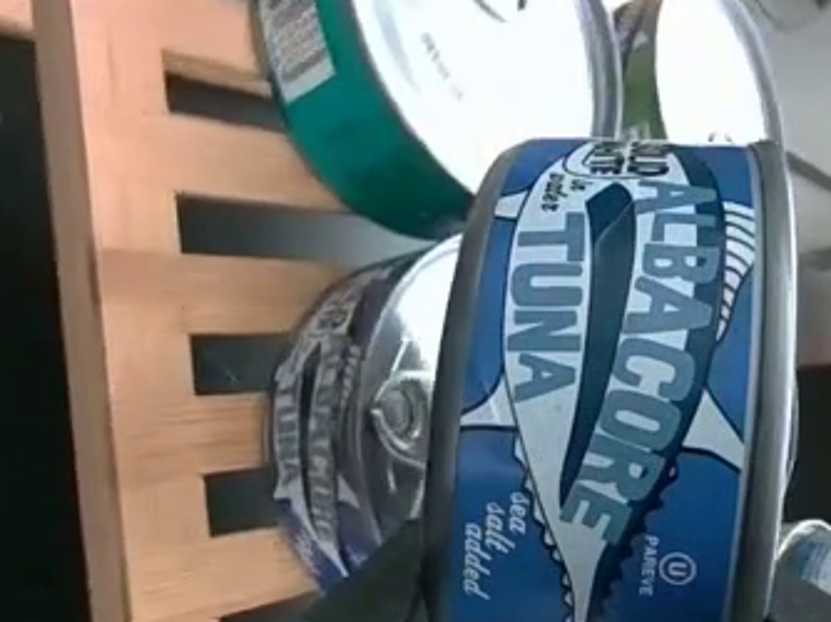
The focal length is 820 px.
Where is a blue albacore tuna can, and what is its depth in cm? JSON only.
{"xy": [613, 391], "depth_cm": 7.9}
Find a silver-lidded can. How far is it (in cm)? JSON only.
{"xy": [354, 379], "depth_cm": 14.3}
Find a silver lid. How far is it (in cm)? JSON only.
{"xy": [491, 53], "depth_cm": 17.5}
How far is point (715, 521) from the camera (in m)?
0.077
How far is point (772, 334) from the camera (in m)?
0.079
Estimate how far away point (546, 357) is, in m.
0.081
